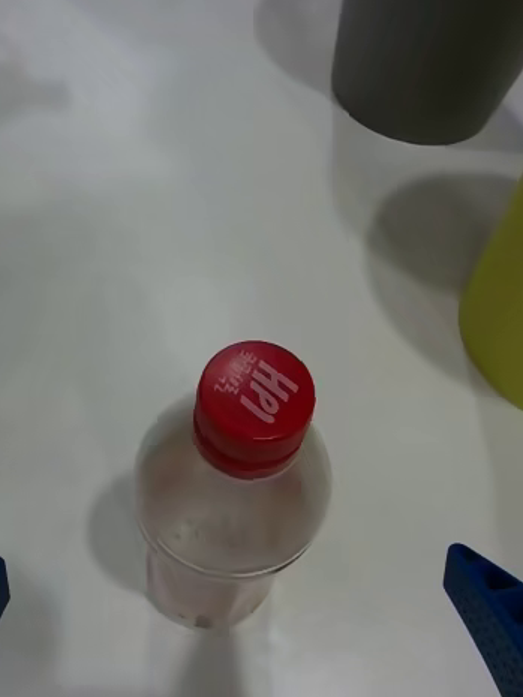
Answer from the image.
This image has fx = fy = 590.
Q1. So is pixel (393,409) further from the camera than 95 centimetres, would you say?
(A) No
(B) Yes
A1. A

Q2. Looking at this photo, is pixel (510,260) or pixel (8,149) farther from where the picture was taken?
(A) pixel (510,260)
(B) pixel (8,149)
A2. B

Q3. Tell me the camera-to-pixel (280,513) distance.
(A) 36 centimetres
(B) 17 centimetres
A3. B

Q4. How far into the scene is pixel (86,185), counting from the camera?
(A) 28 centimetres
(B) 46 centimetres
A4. B

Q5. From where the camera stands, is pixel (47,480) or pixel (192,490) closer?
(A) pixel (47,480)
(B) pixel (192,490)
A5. B

